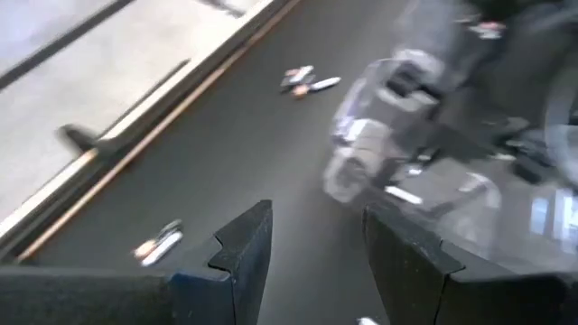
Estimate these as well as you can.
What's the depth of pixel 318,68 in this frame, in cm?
It's about 48.7 cm away.
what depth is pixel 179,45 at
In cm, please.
Close to 166.2 cm.
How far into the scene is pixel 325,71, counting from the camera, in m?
About 0.484 m from the camera.
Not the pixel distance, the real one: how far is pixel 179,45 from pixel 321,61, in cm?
Just about 145.0 cm.
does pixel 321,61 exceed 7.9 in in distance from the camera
yep
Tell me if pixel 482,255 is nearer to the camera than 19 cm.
nope
